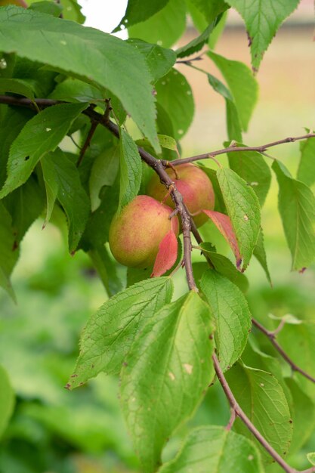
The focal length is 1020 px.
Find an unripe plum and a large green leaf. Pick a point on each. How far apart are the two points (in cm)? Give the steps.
Unripe plum: pixel (140, 231), depth: about 59.4 cm
Large green leaf: pixel (118, 328), depth: about 54.1 cm
Gap in the image plane: about 5.3 cm
Depth gap = 59.4 - 54.1 = 5.3 cm
Total distance = sqrt(gap in the image plane^2 + depth gap^2) = sqrt(5.3^2 + 5.3^2) = 7.5 cm
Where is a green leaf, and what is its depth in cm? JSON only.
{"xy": [166, 375], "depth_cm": 50.1}
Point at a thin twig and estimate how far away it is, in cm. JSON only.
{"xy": [87, 142], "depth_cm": 65.9}
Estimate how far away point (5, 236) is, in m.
0.71
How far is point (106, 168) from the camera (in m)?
0.67
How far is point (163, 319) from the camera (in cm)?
51.7
